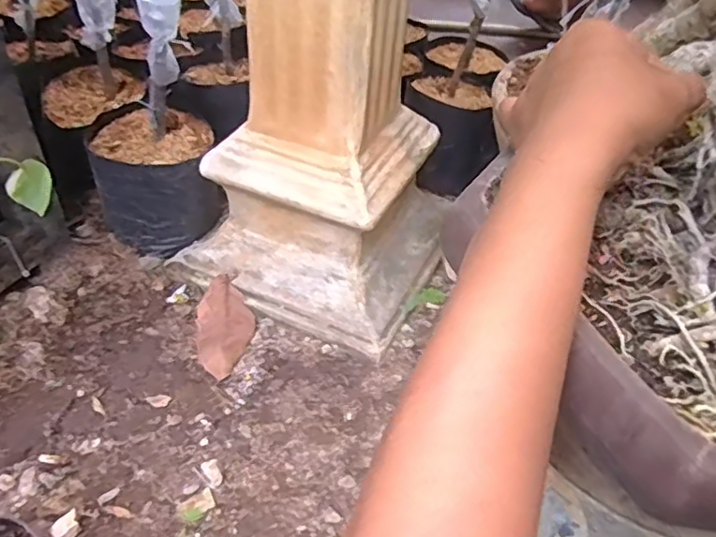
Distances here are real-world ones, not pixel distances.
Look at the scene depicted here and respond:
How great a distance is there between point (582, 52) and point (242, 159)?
561 millimetres

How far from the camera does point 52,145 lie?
886mm

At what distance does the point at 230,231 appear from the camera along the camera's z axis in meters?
0.868

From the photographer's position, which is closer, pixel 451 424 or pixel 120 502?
pixel 451 424

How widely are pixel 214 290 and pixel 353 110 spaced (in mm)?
333

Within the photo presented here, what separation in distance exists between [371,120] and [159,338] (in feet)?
1.318

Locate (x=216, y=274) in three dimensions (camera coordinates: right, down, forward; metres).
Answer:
(-0.204, 0.008, 0.865)

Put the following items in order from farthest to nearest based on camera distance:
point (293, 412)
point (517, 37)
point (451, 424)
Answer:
point (517, 37), point (293, 412), point (451, 424)

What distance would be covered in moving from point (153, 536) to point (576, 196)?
58.6 cm

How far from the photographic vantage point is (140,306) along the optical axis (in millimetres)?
842

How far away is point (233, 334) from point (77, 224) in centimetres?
31.8

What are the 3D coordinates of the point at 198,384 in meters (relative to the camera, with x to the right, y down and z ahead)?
(-0.201, 0.146, 0.754)

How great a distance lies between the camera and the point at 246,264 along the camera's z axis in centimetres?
86.0

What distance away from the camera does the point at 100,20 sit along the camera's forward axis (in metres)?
0.824

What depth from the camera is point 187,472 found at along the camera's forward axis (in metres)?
0.669

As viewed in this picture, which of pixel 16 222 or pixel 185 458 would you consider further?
pixel 16 222

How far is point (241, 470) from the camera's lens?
67.8cm

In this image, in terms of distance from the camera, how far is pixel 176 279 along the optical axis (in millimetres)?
875

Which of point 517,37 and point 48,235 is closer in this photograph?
point 48,235

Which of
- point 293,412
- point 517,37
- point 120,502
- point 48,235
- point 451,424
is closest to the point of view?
point 451,424

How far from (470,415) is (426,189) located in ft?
2.750

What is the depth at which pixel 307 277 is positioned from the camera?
2.746 ft

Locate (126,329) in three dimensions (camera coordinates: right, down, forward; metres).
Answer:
(-0.313, 0.083, 0.814)
